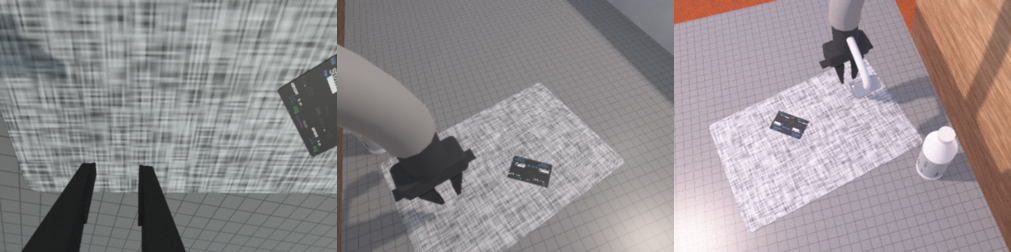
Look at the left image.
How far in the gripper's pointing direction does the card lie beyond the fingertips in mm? roughly 83 mm
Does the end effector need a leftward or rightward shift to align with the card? right
